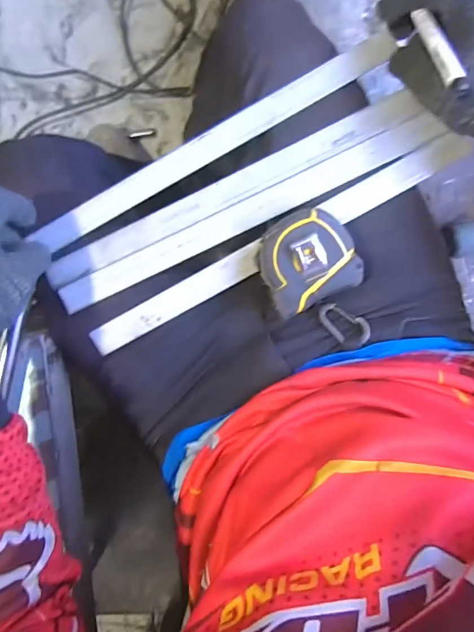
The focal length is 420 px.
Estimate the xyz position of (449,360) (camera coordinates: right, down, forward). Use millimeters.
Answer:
(181, 38, 361)

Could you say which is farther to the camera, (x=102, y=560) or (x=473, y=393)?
(x=102, y=560)

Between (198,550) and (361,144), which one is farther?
(361,144)

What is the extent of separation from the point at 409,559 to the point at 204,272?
26.7cm

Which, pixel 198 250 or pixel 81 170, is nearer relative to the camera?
pixel 198 250

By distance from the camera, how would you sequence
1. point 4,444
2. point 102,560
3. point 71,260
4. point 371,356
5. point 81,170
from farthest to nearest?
point 102,560 > point 81,170 > point 71,260 > point 371,356 > point 4,444

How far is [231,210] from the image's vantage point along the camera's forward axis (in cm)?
37.7

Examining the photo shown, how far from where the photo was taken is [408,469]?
258 millimetres

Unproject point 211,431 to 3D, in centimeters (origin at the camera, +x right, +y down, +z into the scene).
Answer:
(-2.2, 10.0, 36.4)

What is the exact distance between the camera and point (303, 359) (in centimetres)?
35.6

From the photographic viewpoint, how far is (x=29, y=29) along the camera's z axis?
0.883m

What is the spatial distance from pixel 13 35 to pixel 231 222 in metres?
0.849

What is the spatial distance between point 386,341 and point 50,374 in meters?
0.308

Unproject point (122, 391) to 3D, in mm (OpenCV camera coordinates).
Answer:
(-109, 71, 401)

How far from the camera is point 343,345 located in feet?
1.175

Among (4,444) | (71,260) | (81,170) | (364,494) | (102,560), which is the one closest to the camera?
(364,494)

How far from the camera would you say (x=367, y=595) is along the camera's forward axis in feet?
0.741

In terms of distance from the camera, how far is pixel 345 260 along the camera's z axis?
350 millimetres

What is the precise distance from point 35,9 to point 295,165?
85.6 cm

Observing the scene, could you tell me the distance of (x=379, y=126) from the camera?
14.41 inches

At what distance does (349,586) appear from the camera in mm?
231

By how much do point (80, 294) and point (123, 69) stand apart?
704 mm

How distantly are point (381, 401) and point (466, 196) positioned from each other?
46.6 cm
